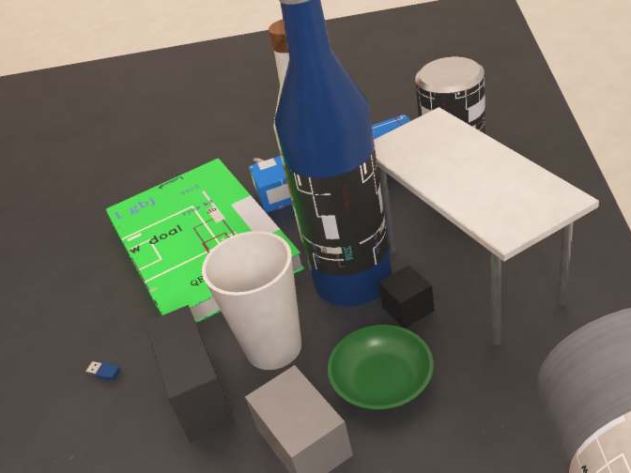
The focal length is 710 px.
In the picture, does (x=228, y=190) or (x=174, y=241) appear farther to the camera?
(x=228, y=190)

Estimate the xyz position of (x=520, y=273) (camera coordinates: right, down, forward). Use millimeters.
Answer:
(186, 34, 656)

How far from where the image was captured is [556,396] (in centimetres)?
27.8

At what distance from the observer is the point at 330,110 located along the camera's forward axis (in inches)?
20.98

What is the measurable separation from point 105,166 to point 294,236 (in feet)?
1.037

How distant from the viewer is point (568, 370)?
0.274m

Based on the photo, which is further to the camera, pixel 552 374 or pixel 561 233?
pixel 561 233

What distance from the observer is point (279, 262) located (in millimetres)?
601

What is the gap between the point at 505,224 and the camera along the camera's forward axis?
0.532 meters

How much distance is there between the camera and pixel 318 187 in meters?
0.570

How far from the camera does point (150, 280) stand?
700mm

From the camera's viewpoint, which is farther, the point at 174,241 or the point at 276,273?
the point at 174,241

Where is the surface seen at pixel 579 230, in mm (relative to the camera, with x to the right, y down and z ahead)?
(249, -6, 685)

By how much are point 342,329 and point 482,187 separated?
17.8 centimetres

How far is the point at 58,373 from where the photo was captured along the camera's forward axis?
2.152 feet

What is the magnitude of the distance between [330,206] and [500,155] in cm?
14.7

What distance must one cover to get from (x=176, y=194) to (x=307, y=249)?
0.231 m
